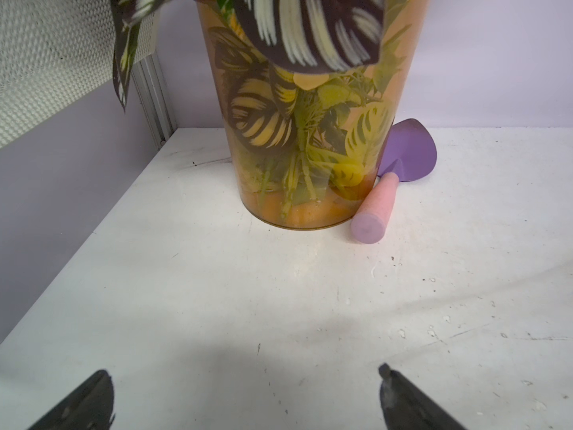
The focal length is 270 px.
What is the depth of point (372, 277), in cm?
21.5
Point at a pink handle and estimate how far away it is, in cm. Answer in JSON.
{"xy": [376, 205], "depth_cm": 22.3}
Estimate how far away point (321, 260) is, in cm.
23.3
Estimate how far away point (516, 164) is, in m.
0.287
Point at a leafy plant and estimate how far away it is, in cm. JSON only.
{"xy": [303, 136], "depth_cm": 20.3}
